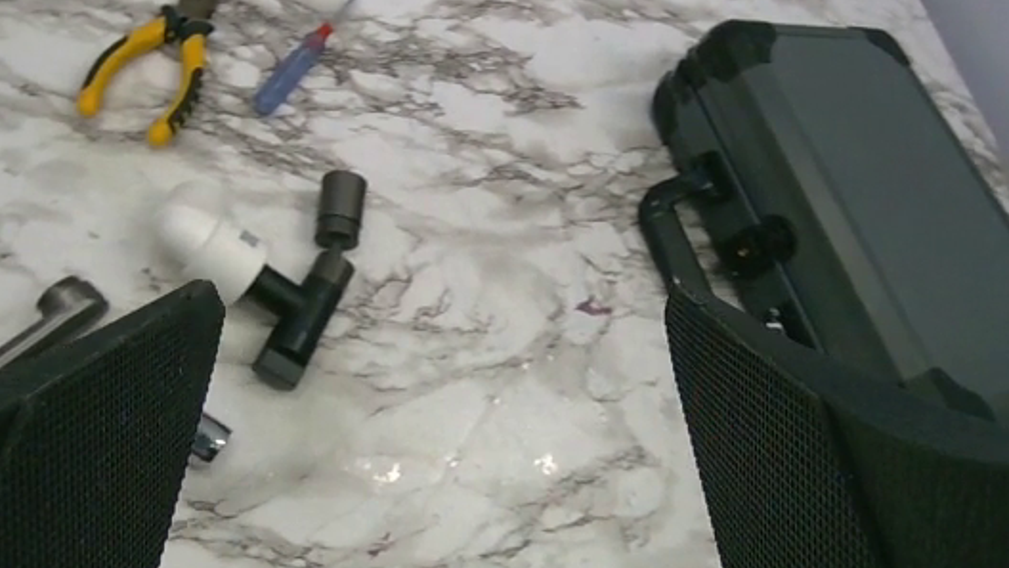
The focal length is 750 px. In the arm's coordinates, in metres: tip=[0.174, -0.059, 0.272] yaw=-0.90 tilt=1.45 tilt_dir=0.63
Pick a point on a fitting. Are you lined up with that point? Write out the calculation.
Fitting: at (272, 289)
Spot straight below the gripper: (250, 520)
Offset right in the image ≈ -0.009 m (measured in the arm's xy plane; from this camera angle, the point appears right of the landing spot)
Offset up in the image ≈ 0.107 m
Image right, in the arm's axes = (cos(yaw), sin(yaw)) = (cos(-0.90), sin(-0.90)) = (0.622, -0.783)
Image up, in the arm's axes = (-sin(yaw), cos(yaw)) = (0.783, 0.622)
Move = offset right × image right + offset up × image up = -0.009 × (0.622, -0.783) + 0.107 × (0.783, 0.622) = (0.078, 0.074) m
Target = tip + move = (0.174, -0.059) + (0.078, 0.074) = (0.252, 0.015) m
Distance to move = √(0.078² + 0.074²) = 0.108 m
Lined up (within 0.02 m)? 0.108 ≥ 0.02, so no
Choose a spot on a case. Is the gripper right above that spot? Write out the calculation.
Case: at (874, 213)
Spot straight below the gripper: (250, 520)
Offset right in the image ≈ 0.359 m
Offset up in the image ≈ 0.199 m
Image right, in the arm's axes = (cos(yaw), sin(yaw)) = (cos(-0.90), sin(-0.90)) = (0.622, -0.783)
Image up, in the arm's axes = (-sin(yaw), cos(yaw)) = (0.783, 0.622)
Move = offset right × image right + offset up × image up = 0.359 × (0.622, -0.783) + 0.199 × (0.783, 0.622) = (0.379, -0.157) m
Target = tip + move = (0.174, -0.059) + (0.379, -0.157) = (0.553, -0.216) m
Distance to move = √(0.379² + (-0.157)²) = 0.410 m
Lined up (within 0.02 m)? 0.410 ≥ 0.02, so no
